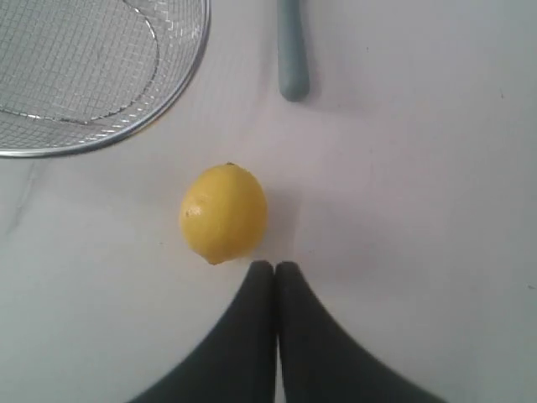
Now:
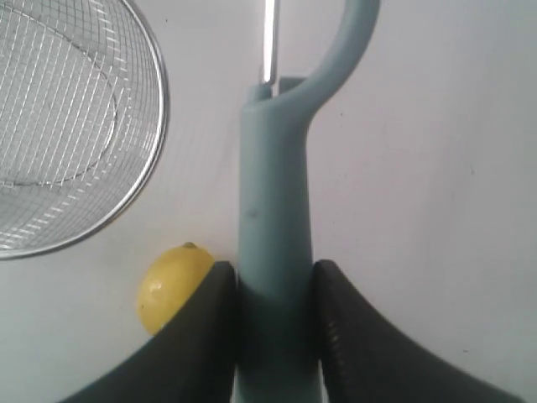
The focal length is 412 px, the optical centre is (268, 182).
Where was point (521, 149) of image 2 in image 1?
out of view
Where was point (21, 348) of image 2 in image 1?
[59, 283]
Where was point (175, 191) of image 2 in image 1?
[214, 121]
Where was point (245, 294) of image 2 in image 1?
moved
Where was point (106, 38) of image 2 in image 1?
out of view
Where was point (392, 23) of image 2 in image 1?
out of view
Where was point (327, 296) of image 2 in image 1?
on the gripper
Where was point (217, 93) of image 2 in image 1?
[250, 33]
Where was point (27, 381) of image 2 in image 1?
[63, 319]
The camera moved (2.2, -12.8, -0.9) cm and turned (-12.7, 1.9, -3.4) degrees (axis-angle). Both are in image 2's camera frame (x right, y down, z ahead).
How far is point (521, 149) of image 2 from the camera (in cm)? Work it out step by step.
Match in image 1: out of view, so can't triangulate
Depth by eye ≈ 32.8 cm
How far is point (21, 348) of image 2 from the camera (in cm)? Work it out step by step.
Match in image 1: (59, 283)
Lens distortion: small
Without the rotation = (59, 283) rotated by (12.7, -1.9, 3.4) degrees = (44, 178)
Parallax in y = 178 - 348 = -170 px
Pixels from centre = 178 - 182 = -4 px
Depth = (focal length * move down - pixels from centre * move ahead) / parallax = (412 * (-12.8) - (-4) * (-0.9)) / (-170) = (-5273.6 - 3.6) / (-170) = -5277.2 / (-170) = 31.0 cm
